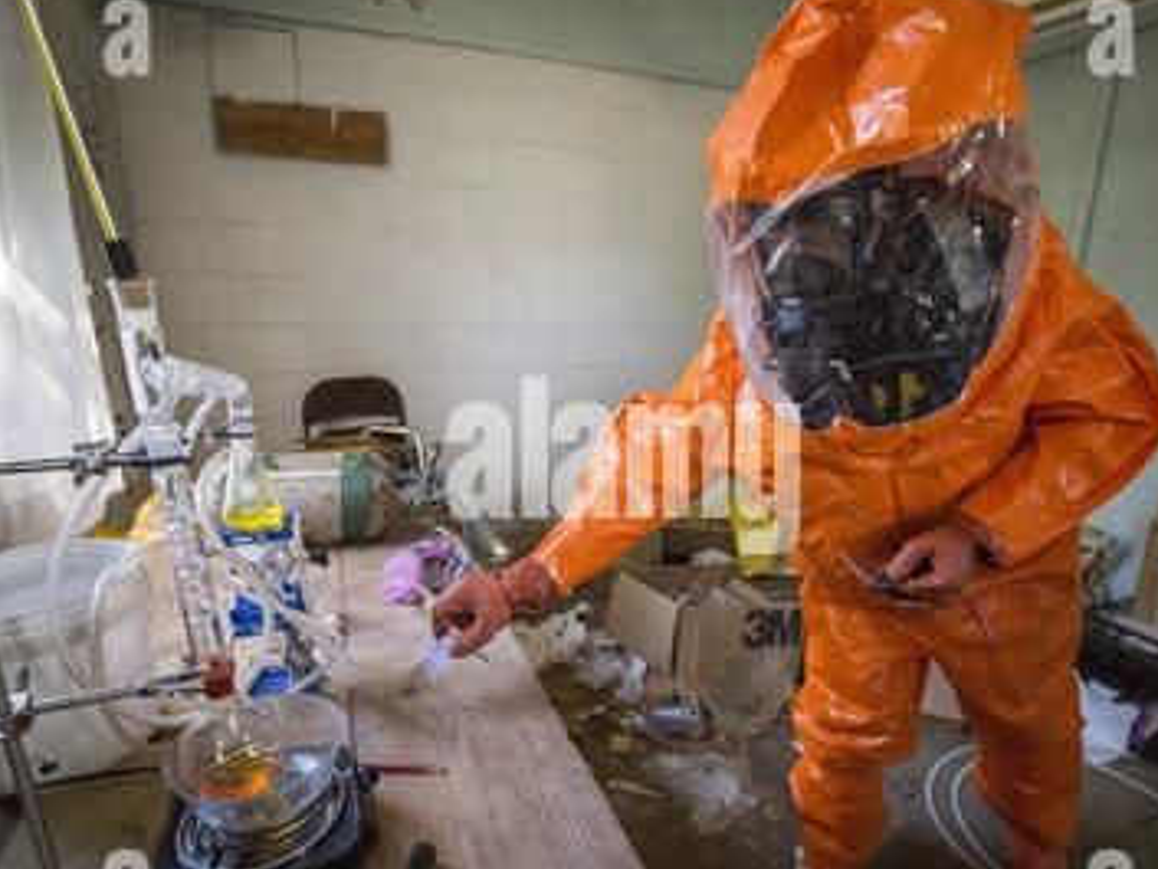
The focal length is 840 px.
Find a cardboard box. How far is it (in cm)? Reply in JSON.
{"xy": [713, 637], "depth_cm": 191.1}
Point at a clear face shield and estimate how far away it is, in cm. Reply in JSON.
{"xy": [880, 280], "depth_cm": 99.2}
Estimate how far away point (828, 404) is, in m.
1.01
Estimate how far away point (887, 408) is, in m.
1.01
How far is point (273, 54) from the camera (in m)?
2.28
